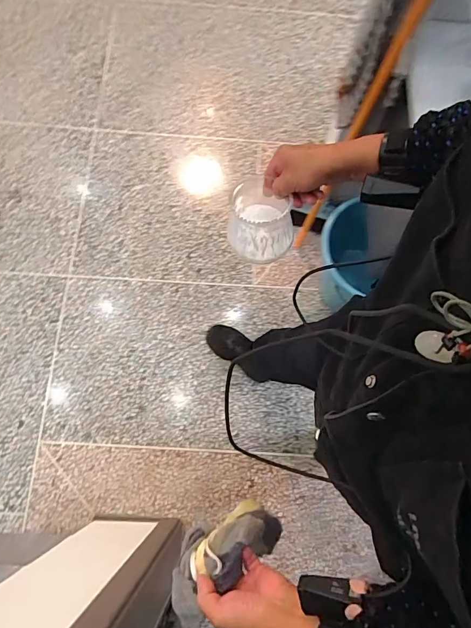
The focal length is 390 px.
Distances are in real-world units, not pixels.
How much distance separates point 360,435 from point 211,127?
6.923 feet

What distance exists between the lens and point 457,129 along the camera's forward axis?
0.481 m

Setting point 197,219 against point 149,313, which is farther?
point 197,219

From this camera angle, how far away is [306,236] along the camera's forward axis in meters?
1.754

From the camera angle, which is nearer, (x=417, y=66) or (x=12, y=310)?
(x=417, y=66)

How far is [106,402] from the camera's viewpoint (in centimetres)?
154.7

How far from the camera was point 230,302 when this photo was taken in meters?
1.656

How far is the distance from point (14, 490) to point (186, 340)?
2.815ft

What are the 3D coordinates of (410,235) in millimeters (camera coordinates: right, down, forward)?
(157, -70, 343)

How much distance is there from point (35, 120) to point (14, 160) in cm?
32.3

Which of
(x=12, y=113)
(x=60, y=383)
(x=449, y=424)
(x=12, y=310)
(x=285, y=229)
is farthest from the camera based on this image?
(x=12, y=113)

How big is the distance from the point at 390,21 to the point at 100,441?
63.97 inches

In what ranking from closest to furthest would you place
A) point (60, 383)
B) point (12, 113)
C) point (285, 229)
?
point (285, 229) → point (60, 383) → point (12, 113)

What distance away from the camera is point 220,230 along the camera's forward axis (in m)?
1.788

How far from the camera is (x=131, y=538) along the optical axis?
4.119 feet

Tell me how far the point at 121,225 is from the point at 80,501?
1.147 meters

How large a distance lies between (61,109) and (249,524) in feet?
8.230

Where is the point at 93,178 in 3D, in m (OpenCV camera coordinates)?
(-0.692, -0.663, 1.994)

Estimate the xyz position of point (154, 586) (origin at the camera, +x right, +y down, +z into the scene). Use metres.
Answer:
(-0.234, 0.797, 1.155)

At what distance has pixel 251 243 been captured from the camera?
0.658m

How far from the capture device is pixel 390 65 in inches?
42.77

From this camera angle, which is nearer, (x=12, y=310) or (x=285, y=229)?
(x=285, y=229)

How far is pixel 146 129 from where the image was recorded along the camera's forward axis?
2097 millimetres
